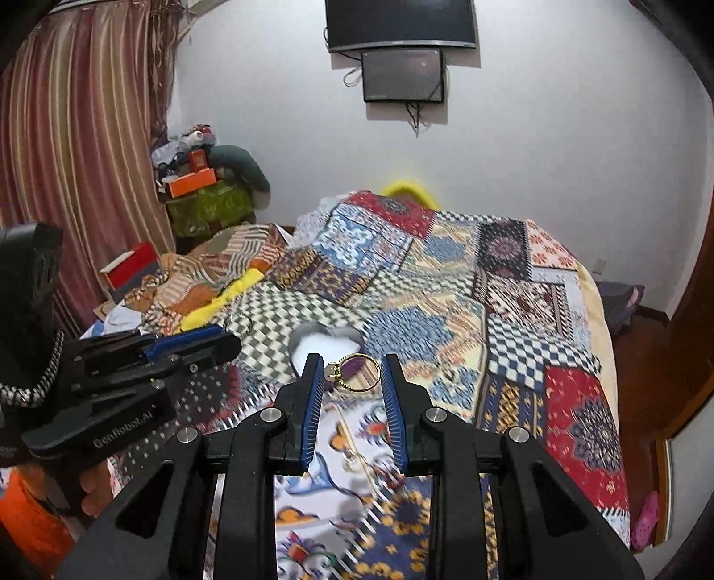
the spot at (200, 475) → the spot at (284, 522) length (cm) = 16.1
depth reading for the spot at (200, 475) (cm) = 5.6
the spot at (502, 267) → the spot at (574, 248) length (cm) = 107.0
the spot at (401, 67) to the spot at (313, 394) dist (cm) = 141.4
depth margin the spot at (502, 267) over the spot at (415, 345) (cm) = 24.1
